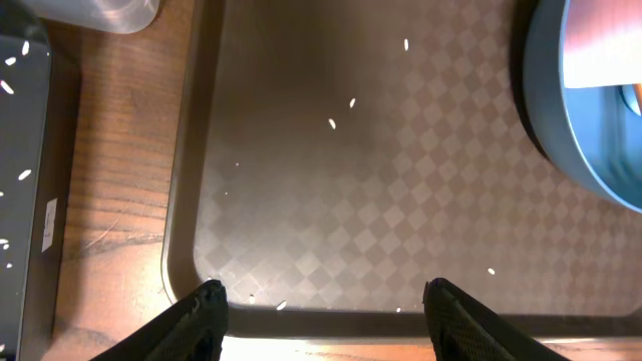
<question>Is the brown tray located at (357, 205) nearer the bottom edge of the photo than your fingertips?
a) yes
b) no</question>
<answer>b</answer>
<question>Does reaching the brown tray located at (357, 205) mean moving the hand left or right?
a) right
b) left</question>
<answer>a</answer>
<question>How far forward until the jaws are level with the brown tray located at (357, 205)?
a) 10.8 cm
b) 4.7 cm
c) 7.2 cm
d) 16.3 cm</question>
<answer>a</answer>
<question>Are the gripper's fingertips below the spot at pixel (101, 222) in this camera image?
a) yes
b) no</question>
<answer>a</answer>
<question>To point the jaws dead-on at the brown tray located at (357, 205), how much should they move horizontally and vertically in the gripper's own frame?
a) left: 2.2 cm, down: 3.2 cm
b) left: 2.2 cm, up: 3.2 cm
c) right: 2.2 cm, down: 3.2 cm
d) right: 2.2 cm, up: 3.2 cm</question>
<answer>c</answer>
